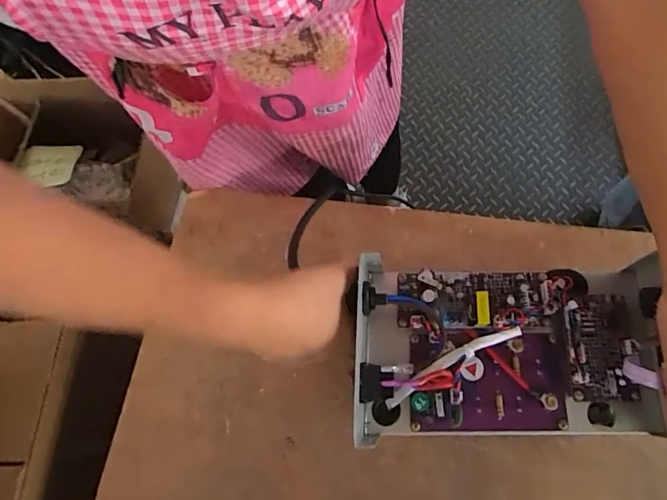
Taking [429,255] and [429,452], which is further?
[429,255]

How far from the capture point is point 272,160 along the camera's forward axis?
27.79 inches

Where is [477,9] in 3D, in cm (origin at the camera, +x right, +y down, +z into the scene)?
(45.3, -75.8, 133.1)

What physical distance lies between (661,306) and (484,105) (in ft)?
3.451

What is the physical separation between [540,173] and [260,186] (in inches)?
32.55

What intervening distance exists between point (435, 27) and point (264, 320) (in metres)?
1.277

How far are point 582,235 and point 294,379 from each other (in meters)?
0.419

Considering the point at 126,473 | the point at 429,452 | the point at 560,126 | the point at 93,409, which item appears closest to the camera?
the point at 429,452

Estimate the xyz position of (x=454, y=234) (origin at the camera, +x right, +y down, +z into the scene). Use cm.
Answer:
(16.6, -2.3, 60.8)

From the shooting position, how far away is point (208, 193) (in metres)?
0.690

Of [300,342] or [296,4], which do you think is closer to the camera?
[296,4]

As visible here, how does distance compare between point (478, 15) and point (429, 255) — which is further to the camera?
point (478, 15)

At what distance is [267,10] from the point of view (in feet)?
0.710

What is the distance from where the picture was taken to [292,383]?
1.958 ft

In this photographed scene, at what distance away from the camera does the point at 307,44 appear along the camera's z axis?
39.1cm

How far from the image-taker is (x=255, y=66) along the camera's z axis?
417mm

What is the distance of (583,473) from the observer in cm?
51.5

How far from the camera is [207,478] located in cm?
58.2

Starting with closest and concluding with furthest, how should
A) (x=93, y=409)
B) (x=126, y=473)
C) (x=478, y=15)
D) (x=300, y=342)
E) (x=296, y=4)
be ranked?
1. (x=296, y=4)
2. (x=300, y=342)
3. (x=126, y=473)
4. (x=93, y=409)
5. (x=478, y=15)

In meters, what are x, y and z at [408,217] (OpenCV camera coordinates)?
(0.106, -0.046, 0.625)

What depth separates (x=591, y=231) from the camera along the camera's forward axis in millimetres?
579

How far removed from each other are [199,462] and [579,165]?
1117 mm

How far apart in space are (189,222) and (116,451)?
280 mm
